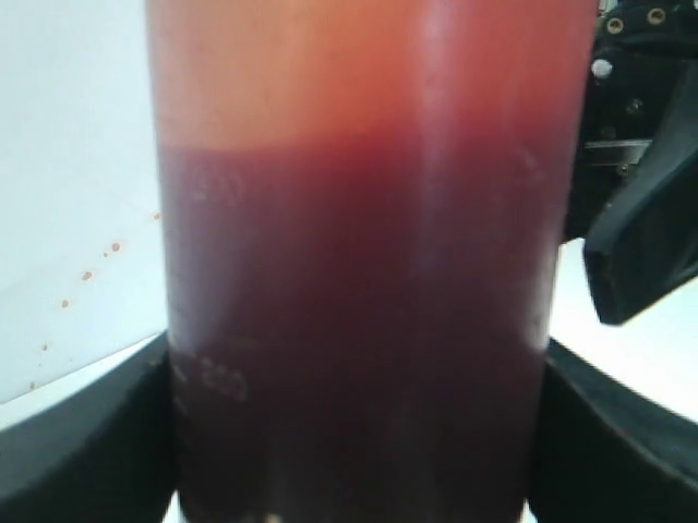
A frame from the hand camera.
How much distance separates the camera from point x=134, y=312? Roughly is fine.
It's about 46 centimetres away.
Depth to the bottle near x=360, y=272, please. Roughly is fine.
7 centimetres or so.
Work out how far point x=230, y=90 is from the camera's viewpoint. Roughly is fine.
Its depth is about 7 centimetres.
please estimate depth for point x=81, y=430
Roughly is fine.
Roughly 7 centimetres.
Could you estimate how far point x=313, y=57 is from the camera? Roughly is fine.
Looks like 6 centimetres.
Find the depth of point x=229, y=270. Roughly is fine.
Maybe 7 centimetres.
I want to know how far point x=381, y=227 is from point x=134, y=312. Roughly is fine.
It's about 44 centimetres.
